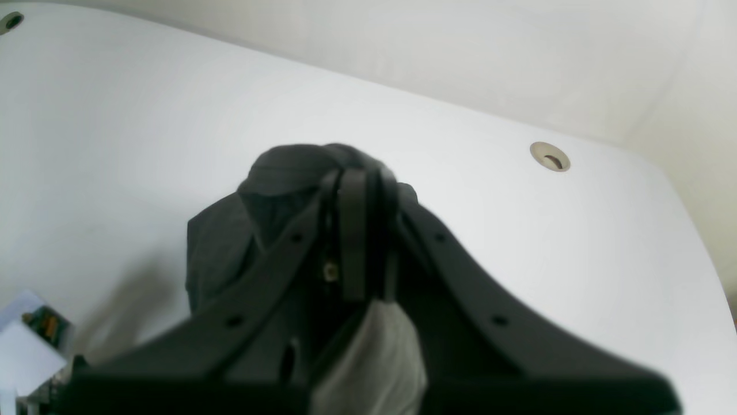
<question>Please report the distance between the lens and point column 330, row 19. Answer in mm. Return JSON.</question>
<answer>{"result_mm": 536}</answer>
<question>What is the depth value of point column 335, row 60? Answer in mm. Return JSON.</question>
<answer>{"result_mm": 579}</answer>
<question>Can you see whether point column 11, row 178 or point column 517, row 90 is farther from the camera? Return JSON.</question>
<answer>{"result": "point column 517, row 90"}</answer>
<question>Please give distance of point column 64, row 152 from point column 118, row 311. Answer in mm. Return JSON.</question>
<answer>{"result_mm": 208}</answer>
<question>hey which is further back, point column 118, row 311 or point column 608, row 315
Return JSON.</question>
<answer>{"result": "point column 608, row 315"}</answer>
